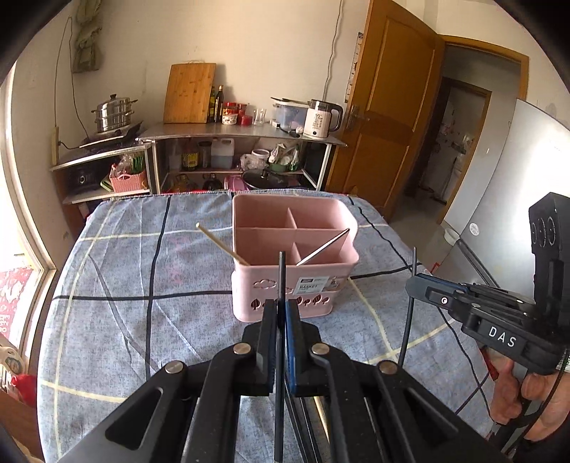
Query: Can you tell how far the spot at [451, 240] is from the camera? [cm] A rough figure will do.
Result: It's about 200 centimeters away.
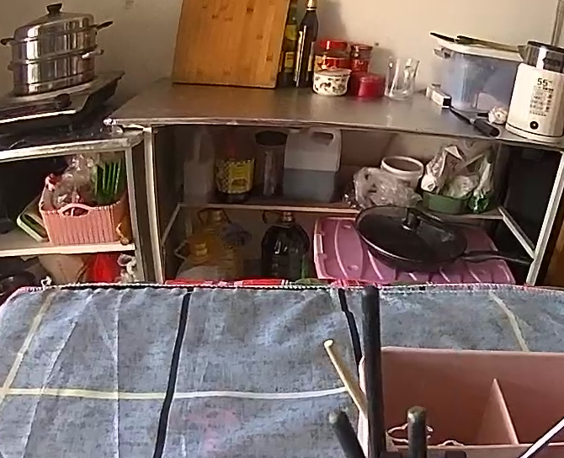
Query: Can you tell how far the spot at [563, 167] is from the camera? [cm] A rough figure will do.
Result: It's about 116 centimeters away.
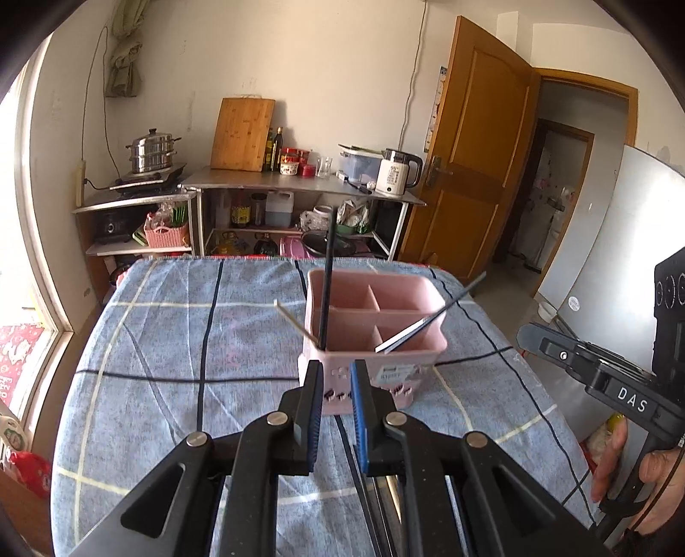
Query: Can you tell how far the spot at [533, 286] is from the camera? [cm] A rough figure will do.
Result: It's about 267 centimeters away.
